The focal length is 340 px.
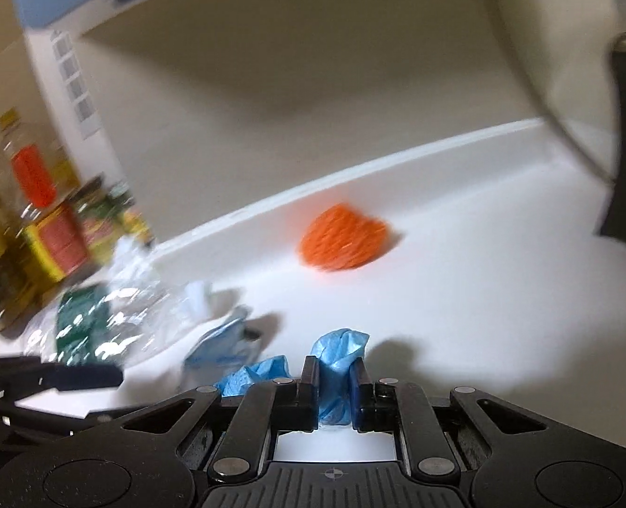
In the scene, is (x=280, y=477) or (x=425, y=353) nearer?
(x=280, y=477)

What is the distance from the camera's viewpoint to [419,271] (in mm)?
253

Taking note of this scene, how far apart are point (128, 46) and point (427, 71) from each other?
264mm

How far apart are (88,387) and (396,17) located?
14.88 inches

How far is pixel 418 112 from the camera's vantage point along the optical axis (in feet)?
1.012

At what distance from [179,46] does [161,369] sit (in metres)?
0.256

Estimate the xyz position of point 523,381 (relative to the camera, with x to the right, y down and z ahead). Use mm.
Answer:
(114, 68, 157)

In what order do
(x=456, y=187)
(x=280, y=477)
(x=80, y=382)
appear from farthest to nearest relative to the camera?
(x=456, y=187), (x=80, y=382), (x=280, y=477)

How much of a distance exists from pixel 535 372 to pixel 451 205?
0.618 ft

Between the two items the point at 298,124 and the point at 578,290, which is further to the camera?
the point at 298,124

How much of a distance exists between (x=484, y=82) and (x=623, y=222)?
0.202m

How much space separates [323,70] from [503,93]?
0.675 feet

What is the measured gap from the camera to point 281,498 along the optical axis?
46mm

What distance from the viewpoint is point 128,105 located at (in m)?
0.238

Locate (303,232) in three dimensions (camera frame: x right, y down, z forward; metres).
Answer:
(-0.008, -0.020, 0.320)

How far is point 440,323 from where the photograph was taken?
0.209 meters

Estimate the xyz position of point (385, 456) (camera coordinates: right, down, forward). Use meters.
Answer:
(0.036, 0.100, 0.151)

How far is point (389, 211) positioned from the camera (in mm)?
328

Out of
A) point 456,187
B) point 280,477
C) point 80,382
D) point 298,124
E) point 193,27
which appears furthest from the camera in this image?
point 456,187

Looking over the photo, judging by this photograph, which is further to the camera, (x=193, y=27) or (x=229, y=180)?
(x=229, y=180)

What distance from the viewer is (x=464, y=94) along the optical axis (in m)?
0.309

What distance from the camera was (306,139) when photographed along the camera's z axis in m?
0.295

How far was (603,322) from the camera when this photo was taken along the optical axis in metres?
0.161
